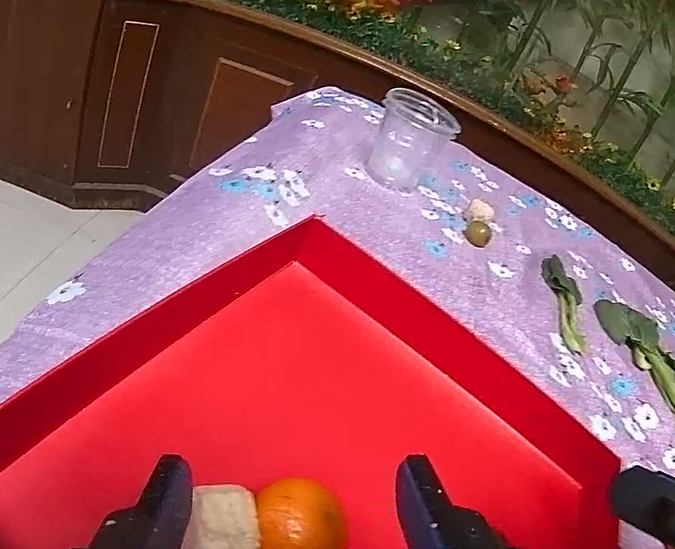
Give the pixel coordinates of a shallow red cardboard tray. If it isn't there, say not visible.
(x=465, y=336)

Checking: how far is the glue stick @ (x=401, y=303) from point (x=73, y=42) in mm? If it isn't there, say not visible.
not visible

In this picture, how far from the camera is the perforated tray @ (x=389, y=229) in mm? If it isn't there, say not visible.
not visible

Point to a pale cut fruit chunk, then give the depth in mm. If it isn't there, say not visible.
(x=220, y=531), 126 millimeters

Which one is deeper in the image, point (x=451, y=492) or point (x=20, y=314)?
That's point (x=20, y=314).

